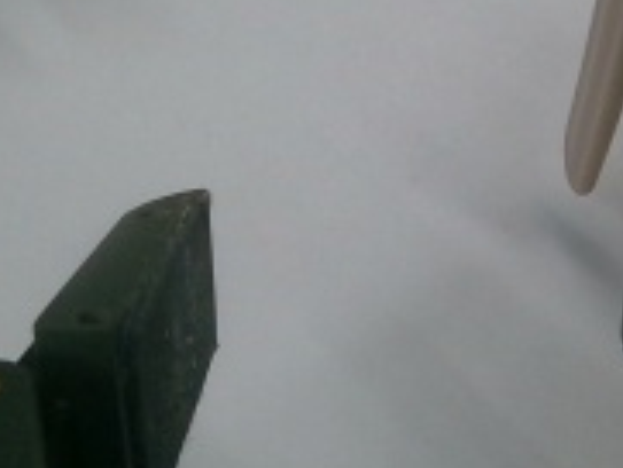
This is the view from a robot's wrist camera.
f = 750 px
How much more remote from the camera is the point at (191, 163) than the point at (153, 435)? No need to be exact. 14 cm
What is the Euclidean distance between the point at (428, 32) and the point at (153, 435)? No need to be exact. 17 cm
Say whether the point at (15, 8) sits closer to the lens than the point at (438, 70) does. (yes/no) No
Compute the depth of the point at (428, 32) in camera coordinates. No need to be exact. 22 cm
If I drew a straight line from the point at (15, 8) to the point at (204, 36), how long would it be? No need to be exact. 8 cm
